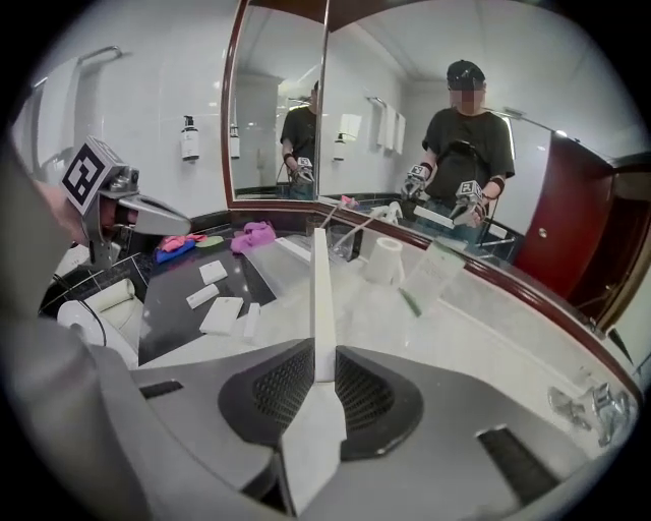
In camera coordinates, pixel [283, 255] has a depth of 387 mm.
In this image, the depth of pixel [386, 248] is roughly 328 mm.
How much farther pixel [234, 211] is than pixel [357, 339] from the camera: 348 mm.
